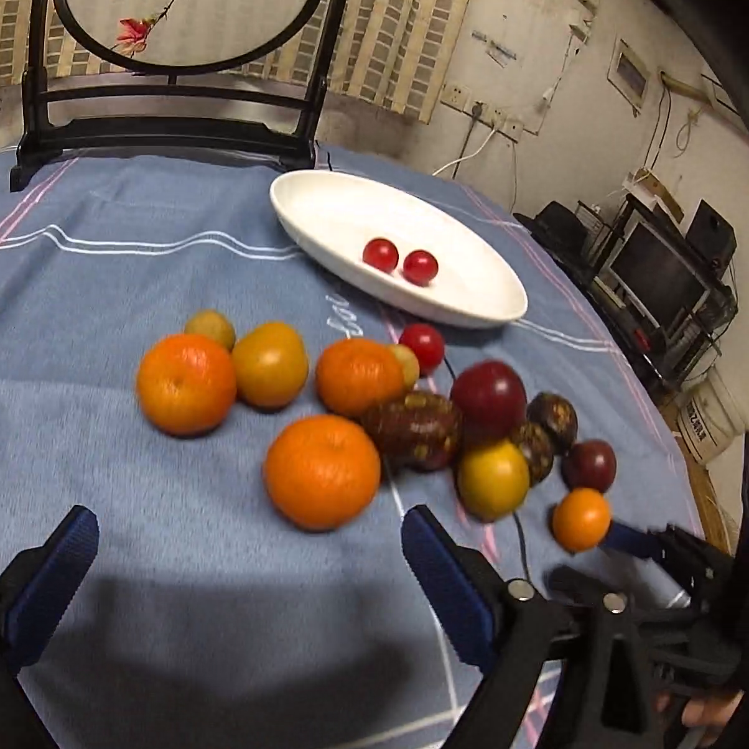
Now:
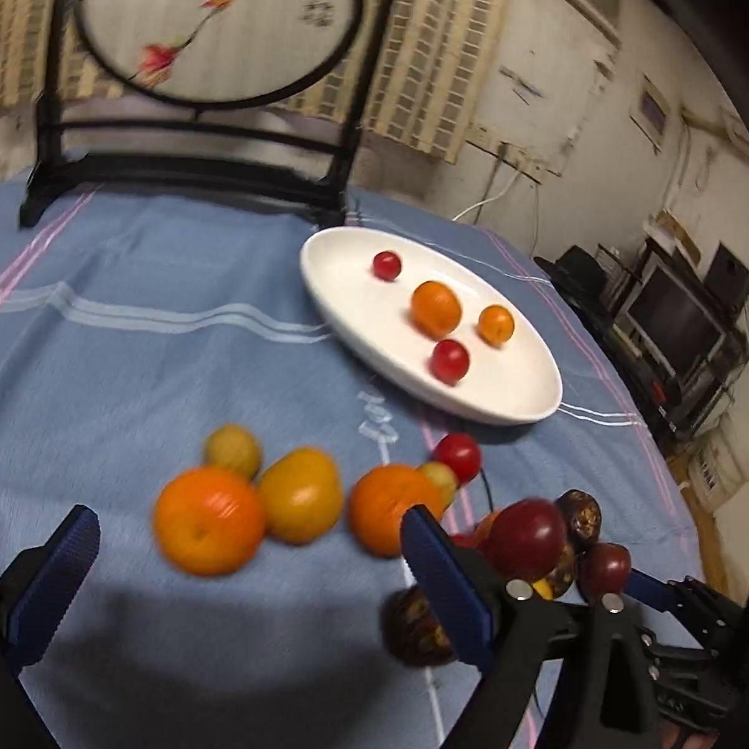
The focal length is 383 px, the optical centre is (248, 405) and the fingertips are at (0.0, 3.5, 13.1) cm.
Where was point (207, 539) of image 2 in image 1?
[182, 388]
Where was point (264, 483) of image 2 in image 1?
[236, 350]
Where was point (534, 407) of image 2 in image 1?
[497, 310]
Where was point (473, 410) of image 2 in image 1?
[433, 306]
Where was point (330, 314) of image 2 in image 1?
[297, 233]
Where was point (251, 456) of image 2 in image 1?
[224, 332]
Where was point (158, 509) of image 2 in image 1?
[141, 368]
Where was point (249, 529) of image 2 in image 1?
[221, 381]
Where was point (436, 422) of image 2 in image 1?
[400, 323]
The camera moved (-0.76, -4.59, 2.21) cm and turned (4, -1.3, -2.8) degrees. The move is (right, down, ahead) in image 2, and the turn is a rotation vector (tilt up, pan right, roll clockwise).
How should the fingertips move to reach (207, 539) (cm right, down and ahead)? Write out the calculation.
Same point in image 1: (182, 388)
Lens distortion: small
Without the rotation = (182, 388) rotated by (-4, 1.3, 2.8) degrees = (191, 412)
Parallax in y = 412 - 539 = -127 px
Pixels from centre = 412 - 405 = 7 px
Depth = (focal length × move down - pixels from centre × move ahead) / parallax = (383 × (-4.59) - 7 × 2.21) / (-127) = (-1757.97 - 15.47) / (-127) = -1773.44 / (-127) = 14.0 cm
Right of the camera ≈ -1.6 cm
Down from the camera ≈ 5.2 cm
From the fingertips = (right, down, depth) - fingertips = (-1.6, 5.2, 14.0) - (0.0, 3.5, 13.1) = (-1.6, 1.7, 0.9) cm
Between the fingers? no
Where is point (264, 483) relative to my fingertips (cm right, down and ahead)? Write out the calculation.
Same point in image 1: (236, 350)
Lens distortion: small
Without the rotation = (236, 350) rotated by (-4, 1.3, 2.8) degrees = (247, 377)
Parallax in y = 377 - 483 = -106 px
Pixels from centre = 377 - 405 = -28 px
Depth = (focal length × move down - pixels from centre × move ahead) / parallax = (383 × (-4.59) - (-28) × 2.21) / (-106) = (-1757.97 - (-61.88)) / (-106) = -1696.09 / (-106) = 16.0 cm
Right of the camera = (x - centre x) × depth / focal length = (264 - 248) × 16.0 / 383 = 0.7 cm
Down from the camera = (y - centre y) × depth / focal length = (483 - 405) × 16.0 / 383 = 3.3 cm
From the fingertips = (right, down, depth) - fingertips = (0.7, 3.3, 16.0) - (0.0, 3.5, 13.1) = (0.7, -0.2, 2.9) cm
Between the fingers? no
